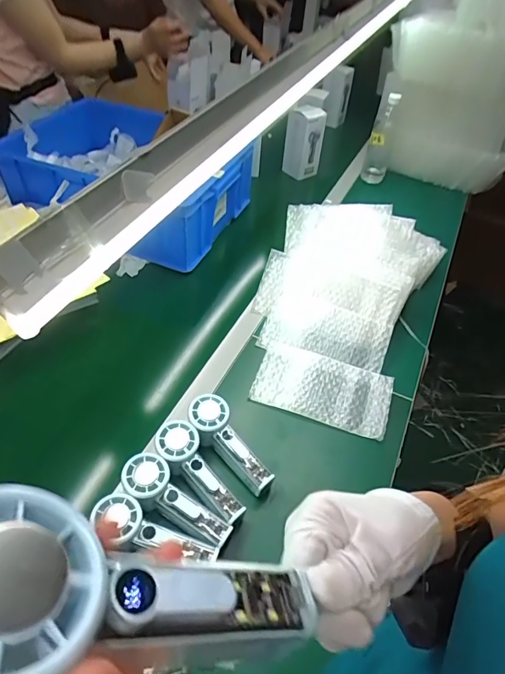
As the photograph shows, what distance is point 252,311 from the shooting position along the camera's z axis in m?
0.846

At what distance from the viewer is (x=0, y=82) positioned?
1.030 m

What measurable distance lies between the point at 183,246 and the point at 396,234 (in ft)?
1.390

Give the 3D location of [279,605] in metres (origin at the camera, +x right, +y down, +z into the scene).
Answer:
(0.011, 0.114, 0.187)

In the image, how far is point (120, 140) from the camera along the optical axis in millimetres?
1124

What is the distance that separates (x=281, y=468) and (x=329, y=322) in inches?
11.11

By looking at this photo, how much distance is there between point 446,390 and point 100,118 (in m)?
1.505

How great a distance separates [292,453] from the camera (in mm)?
657

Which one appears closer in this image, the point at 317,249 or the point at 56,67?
the point at 317,249

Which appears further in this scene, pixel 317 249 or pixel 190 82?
pixel 190 82

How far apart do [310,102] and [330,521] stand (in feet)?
3.999

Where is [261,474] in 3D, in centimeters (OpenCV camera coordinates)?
(1.2, 18.4, 58.9)

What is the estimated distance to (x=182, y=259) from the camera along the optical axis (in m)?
0.897

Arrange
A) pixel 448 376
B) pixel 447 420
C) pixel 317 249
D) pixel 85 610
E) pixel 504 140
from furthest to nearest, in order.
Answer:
pixel 448 376
pixel 447 420
pixel 504 140
pixel 317 249
pixel 85 610

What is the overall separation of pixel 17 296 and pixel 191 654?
0.428 metres

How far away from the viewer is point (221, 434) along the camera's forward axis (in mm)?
606

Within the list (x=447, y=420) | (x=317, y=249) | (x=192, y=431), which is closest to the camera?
(x=192, y=431)

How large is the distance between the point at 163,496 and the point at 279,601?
386 millimetres

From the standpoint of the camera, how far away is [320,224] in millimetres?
875

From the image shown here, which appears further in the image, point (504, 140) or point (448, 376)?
point (448, 376)

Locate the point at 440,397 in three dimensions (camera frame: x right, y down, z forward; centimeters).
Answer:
(72.1, 23.2, 168.8)

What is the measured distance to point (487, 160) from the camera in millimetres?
1159

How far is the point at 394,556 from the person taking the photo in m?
0.214
